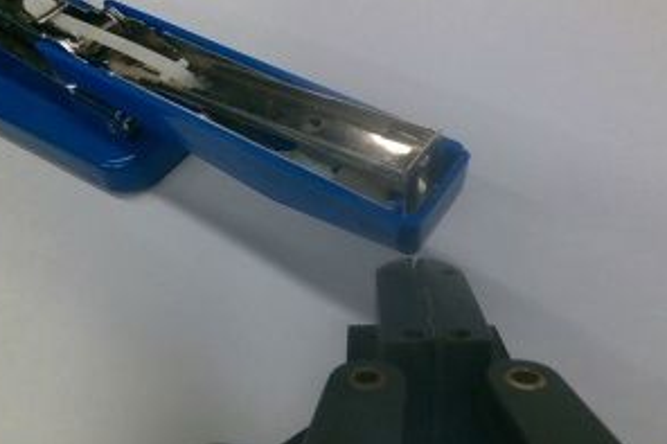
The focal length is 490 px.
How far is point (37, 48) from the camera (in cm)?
12.5
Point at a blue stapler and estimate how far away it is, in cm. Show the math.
Location: (95, 82)
Edges: (138, 190), (199, 37)
Apparent span = √((199 − 138)² + (190 − 37)²) = 165 px
Physical span ≈ 4.5 cm
Depth = focal length × physical span ÷ apparent span = 490 × 4.5 ÷ 165 = 13.4 cm
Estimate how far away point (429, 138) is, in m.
0.10
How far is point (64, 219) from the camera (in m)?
0.14
